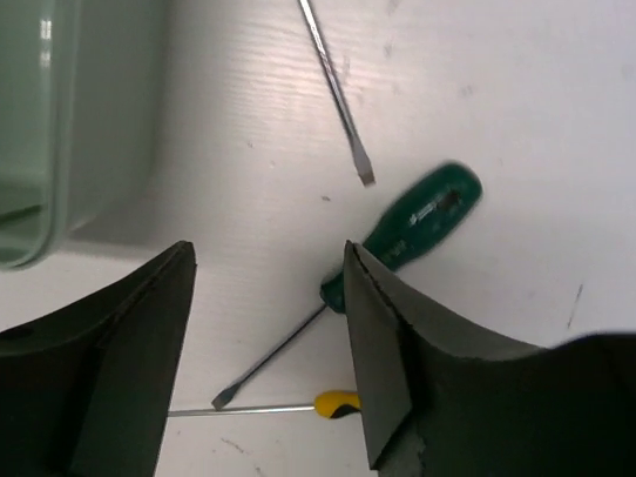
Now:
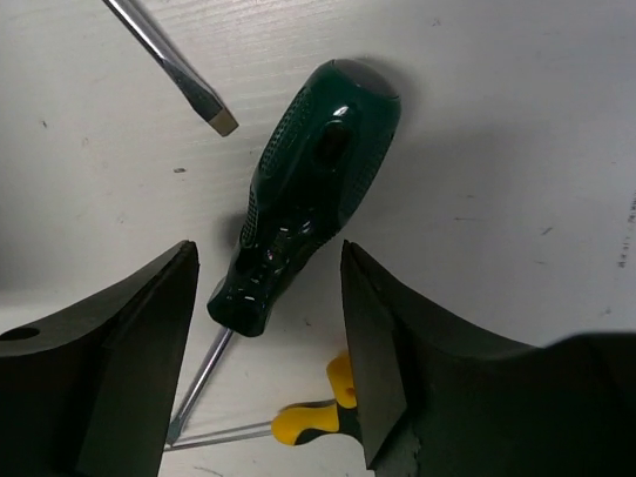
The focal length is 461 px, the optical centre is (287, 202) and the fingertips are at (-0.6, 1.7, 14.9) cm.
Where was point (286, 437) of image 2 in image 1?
[326, 410]
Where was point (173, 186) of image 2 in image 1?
[316, 207]
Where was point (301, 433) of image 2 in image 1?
[338, 407]
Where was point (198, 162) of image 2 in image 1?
[340, 197]
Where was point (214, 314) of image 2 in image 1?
[322, 294]
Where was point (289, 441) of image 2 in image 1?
[327, 413]
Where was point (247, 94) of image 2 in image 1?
[387, 168]
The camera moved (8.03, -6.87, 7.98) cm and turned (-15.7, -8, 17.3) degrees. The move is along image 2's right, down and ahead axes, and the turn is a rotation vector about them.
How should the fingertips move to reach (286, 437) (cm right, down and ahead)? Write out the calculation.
Match in image 1: (326, 410)
Lens distortion: small
Without the rotation = (326, 410) rotated by (15.7, 8, -17.3) degrees = (425, 248)
Disparity in y = 248 − 437 = -189 px
Pixels from centre = 248 − 202 = 46 px
Depth = (focal length × move down − pixels from centre × move ahead) ÷ disparity = (461 × (-6.87) − 46 × 7.98) ÷ (-189) = (-3167.07 − 367.08) ÷ (-189) = -3534.15 ÷ (-189) = 18.7 cm
Right of the camera = (x − centre x) × depth ÷ focal length = (286 − 287) × 18.7 ÷ 461 = 0.0 cm
Down from the camera = (y − centre y) × depth ÷ focal length = (437 − 202) × 18.7 ÷ 461 = 9.5 cm
From the fingertips = (right, down, depth) − fingertips = (0.0, 9.5, 18.7) − (-0.6, 1.7, 14.9) = (0.6, 7.8, 3.8) cm
Is that point where the fingertips would close? no
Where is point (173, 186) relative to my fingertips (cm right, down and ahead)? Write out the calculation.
Match in image 1: (316, 207)
Lens distortion: small
Without the rotation = (316, 207) rotated by (15.7, 8, -17.3) degrees = (364, 59)
Disparity in x = 364 − 173 = 191 px
Pixels from centre = 364 − 287 = 77 px
Depth = (focal length × move right − pixels from centre × move ahead) ÷ disparity = (461 × 8.03 − 77 × 7.98) ÷ 191 = (3701.83 − 614.46) ÷ 191 = 3087.37 ÷ 191 = 16.2 cm
Right of the camera = (x − centre x) × depth ÷ focal length = (173 − 287) × 16.2 ÷ 461 = -4.0 cm
Down from the camera = (y − centre y) × depth ÷ focal length = (186 − 202) × 16.2 ÷ 461 = -0.6 cm
From the fingertips = (right, down, depth) − fingertips = (-4.0, -0.6, 16.2) − (-0.6, 1.7, 14.9) = (-3.4, -2.3, 1.3) cm
Is that point where the fingertips would close? no
